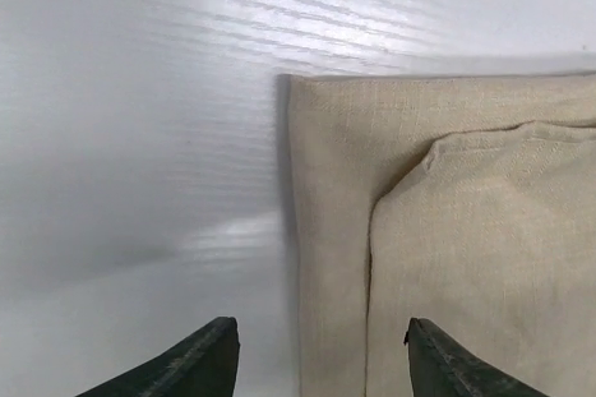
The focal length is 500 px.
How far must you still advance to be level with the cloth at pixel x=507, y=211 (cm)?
The cloth at pixel x=507, y=211 is 8.2cm ahead.
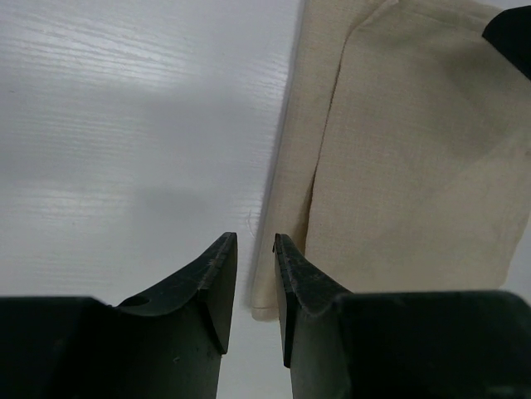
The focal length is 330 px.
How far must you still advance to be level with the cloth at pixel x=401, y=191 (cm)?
The cloth at pixel x=401, y=191 is 8.6cm ahead.
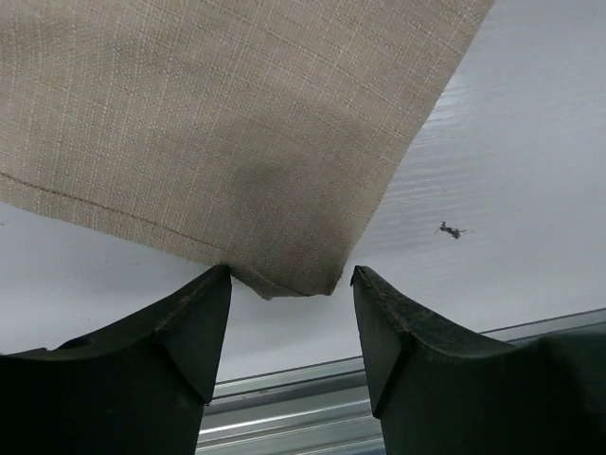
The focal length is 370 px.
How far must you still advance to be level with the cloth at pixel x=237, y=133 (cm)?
The cloth at pixel x=237, y=133 is 2.4cm ahead.
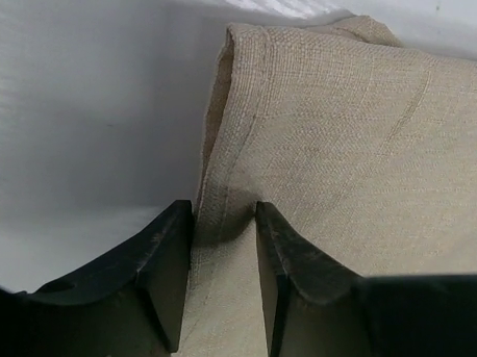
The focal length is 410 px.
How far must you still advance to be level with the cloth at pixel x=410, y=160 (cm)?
The cloth at pixel x=410, y=160 is 3.0cm ahead.
